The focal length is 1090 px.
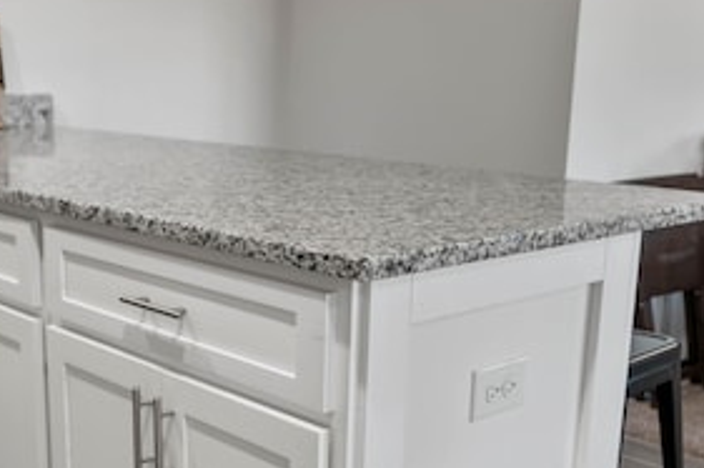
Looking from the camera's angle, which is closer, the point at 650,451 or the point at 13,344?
the point at 13,344

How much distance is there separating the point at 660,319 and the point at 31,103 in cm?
232

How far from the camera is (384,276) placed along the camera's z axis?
1340 millimetres

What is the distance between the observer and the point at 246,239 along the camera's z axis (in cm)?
145

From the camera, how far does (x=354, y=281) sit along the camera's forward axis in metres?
1.35

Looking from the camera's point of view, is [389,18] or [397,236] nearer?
[397,236]

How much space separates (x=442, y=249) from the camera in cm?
142

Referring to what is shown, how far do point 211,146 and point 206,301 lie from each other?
122 centimetres

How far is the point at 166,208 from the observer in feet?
5.51

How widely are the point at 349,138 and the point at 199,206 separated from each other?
7.55 feet

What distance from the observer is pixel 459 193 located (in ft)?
6.27

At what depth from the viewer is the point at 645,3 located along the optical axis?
3.57 meters

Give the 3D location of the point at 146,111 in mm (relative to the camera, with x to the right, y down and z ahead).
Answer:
(-692, -412, 3674)

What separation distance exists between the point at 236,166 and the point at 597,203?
0.79 m

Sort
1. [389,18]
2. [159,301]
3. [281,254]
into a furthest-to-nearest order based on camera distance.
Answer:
[389,18]
[159,301]
[281,254]

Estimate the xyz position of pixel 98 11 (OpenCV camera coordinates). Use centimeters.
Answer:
(-81, -71, 351)

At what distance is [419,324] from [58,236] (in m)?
0.74

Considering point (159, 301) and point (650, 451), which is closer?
point (159, 301)

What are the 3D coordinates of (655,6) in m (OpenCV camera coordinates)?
(0.92, -0.69, 3.62)

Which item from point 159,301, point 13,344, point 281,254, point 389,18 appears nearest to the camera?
point 281,254

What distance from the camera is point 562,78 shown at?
340 cm

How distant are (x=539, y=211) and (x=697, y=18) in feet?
7.82

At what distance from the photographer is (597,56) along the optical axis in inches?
136
